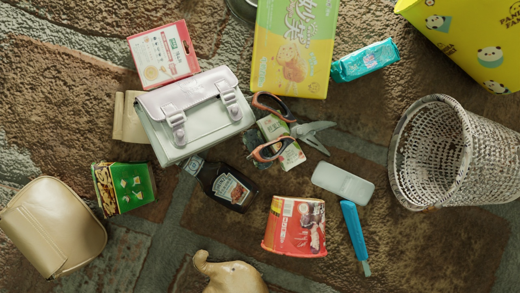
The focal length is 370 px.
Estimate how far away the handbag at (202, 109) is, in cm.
73.1
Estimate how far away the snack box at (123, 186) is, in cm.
77.8
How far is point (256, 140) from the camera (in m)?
0.784
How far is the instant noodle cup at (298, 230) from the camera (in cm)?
76.8
